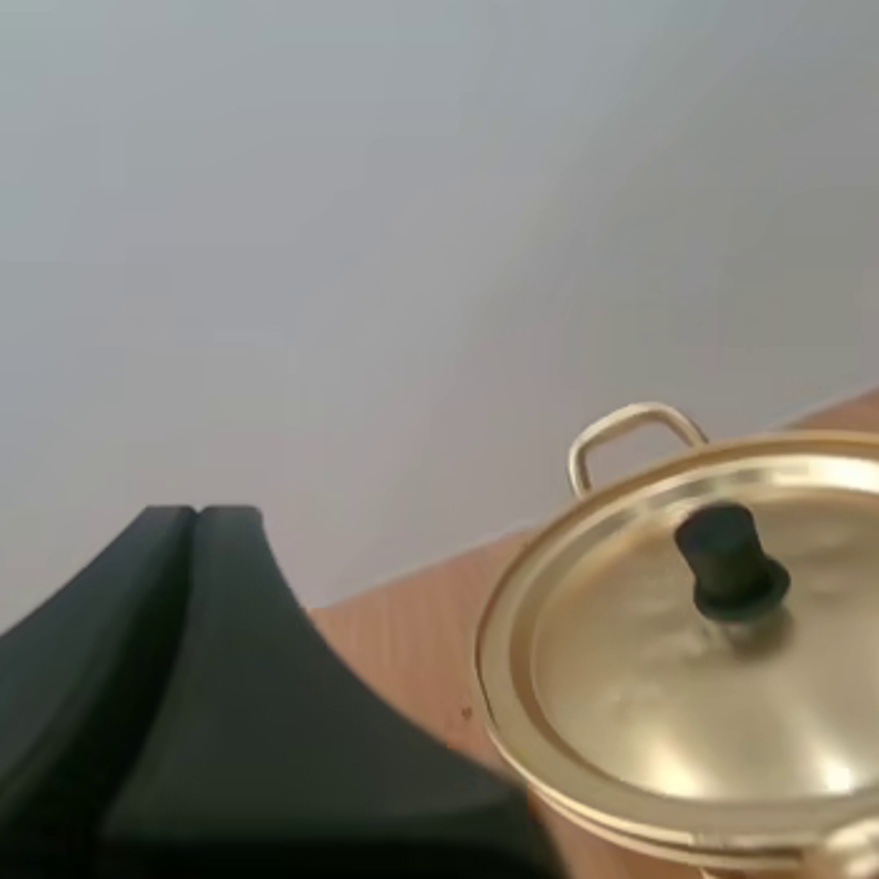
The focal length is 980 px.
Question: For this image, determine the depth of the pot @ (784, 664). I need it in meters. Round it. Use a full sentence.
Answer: Seen from the camera, the pot @ (784, 664) lies at a depth of 0.26 meters.

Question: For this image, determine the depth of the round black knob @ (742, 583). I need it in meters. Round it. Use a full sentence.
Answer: Seen from the camera, the round black knob @ (742, 583) lies at a depth of 0.28 meters.

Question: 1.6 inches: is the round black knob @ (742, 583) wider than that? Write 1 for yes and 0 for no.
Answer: 0

